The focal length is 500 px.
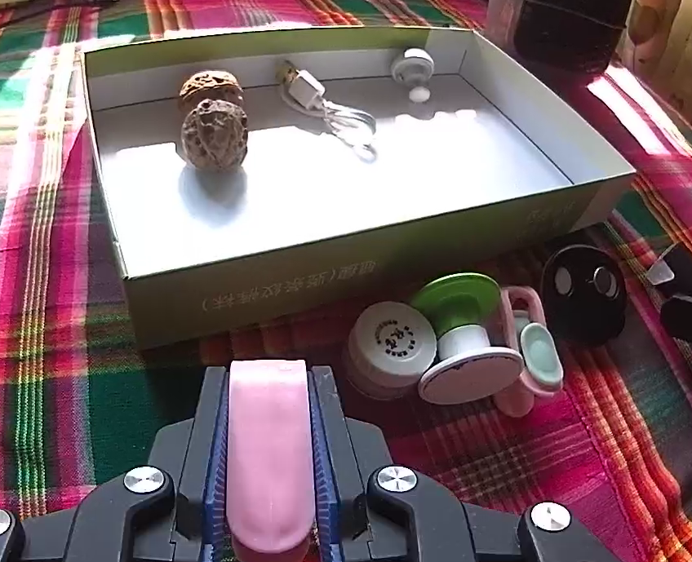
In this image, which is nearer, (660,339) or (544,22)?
(660,339)

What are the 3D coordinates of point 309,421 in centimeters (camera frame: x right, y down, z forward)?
(-0.7, 3.0, 10.4)

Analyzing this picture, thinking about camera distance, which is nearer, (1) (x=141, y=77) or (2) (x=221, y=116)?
(2) (x=221, y=116)

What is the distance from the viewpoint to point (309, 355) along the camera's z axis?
0.166 meters

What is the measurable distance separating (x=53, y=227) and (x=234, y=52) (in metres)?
0.131

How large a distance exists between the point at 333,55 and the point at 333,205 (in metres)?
0.107

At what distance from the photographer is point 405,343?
15.4 cm

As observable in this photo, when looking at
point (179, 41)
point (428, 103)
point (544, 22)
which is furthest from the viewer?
point (544, 22)

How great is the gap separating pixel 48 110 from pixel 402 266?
0.198 metres

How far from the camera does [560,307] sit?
187 mm

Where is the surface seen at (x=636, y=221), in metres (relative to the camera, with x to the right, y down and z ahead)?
(0.175, -0.032, 0.264)

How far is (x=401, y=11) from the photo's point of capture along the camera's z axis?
0.401 metres

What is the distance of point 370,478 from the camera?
8.2 centimetres

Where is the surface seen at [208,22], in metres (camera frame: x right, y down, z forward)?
(-0.091, -0.181, 0.308)

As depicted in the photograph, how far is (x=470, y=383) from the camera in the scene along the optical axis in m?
0.152

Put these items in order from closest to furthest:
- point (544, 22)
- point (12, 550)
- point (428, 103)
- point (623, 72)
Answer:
point (12, 550), point (428, 103), point (544, 22), point (623, 72)

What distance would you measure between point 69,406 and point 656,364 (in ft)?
0.774

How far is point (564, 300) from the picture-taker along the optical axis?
18.8 cm

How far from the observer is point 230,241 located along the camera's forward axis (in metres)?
0.188

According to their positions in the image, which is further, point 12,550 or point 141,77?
point 141,77

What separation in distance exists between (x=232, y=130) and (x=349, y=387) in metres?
0.112

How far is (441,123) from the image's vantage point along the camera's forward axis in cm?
27.4

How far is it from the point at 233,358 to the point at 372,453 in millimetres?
81
